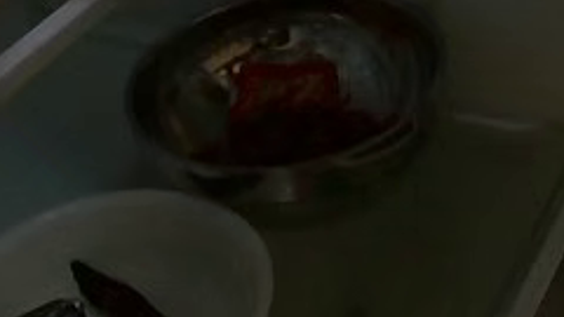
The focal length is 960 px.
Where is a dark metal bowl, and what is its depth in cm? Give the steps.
Location: (381, 48)
Edges: (128, 97), (431, 97)
Size in pixels = 431 - 128 = 303 px
Actual size ≈ 16.9 cm
Depth = focal length · actual size / size in pixels = 960 · 16.9 / 303 = 53.5 cm
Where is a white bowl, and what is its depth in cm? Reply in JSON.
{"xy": [177, 247], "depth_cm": 49.4}
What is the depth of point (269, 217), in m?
0.514
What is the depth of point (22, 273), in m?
0.486
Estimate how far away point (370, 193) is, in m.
0.528
